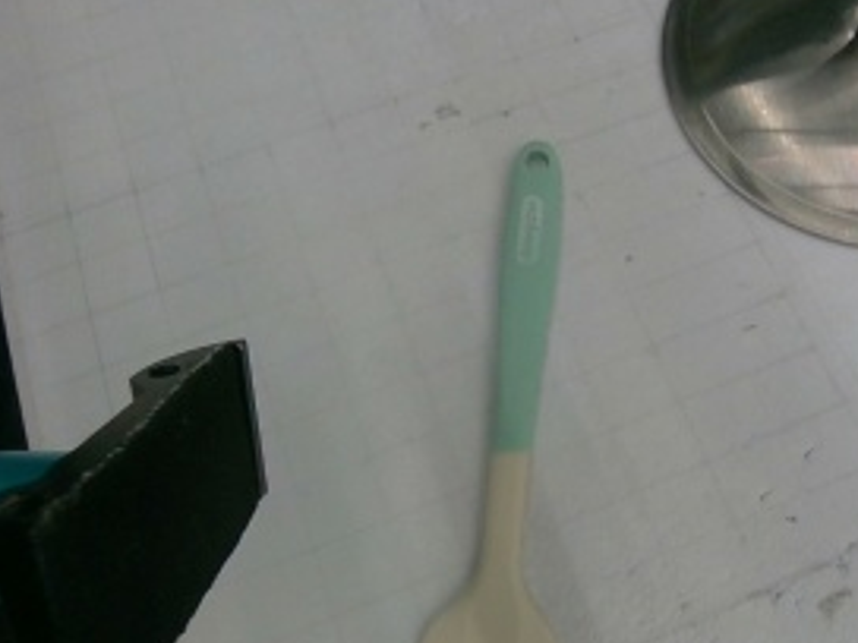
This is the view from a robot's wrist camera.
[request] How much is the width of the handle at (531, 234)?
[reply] 1.7 cm.
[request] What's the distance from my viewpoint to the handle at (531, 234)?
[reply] 22.9 cm.
